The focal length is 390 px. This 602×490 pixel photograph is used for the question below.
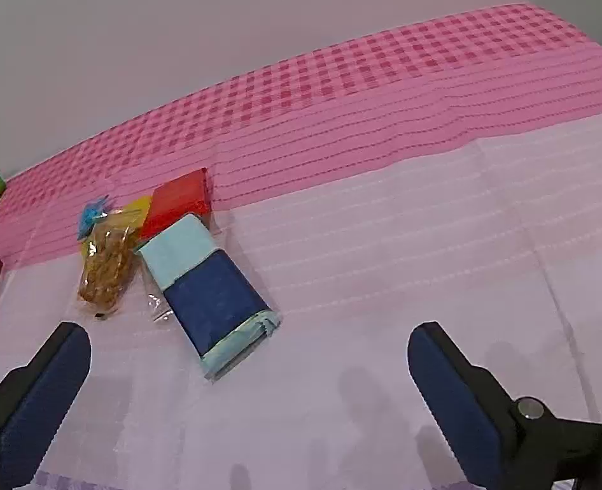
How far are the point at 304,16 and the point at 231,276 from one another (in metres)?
0.402

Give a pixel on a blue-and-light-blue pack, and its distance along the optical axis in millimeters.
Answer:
(209, 290), 254 millimeters

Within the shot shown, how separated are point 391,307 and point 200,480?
0.502 ft

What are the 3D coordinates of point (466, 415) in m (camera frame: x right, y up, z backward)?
(0.038, -0.038, -0.076)

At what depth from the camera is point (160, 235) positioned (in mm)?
286

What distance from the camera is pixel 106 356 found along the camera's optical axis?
273 millimetres

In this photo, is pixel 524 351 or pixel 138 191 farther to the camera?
pixel 138 191

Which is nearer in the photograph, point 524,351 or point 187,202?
point 524,351

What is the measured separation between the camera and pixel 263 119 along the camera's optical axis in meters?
0.427

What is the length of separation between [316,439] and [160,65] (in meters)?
0.542

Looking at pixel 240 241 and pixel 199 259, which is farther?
pixel 240 241

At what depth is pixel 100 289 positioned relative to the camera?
0.998ft

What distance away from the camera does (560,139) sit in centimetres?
26.5

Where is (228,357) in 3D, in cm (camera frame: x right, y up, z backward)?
(-4.4, -7.1, -23.5)

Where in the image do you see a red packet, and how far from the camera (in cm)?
(181, 199), 33.0 cm

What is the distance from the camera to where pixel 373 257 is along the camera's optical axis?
0.857 ft

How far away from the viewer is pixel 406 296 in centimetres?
23.4

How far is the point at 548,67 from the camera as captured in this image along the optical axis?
32.8cm

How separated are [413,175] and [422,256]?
78mm
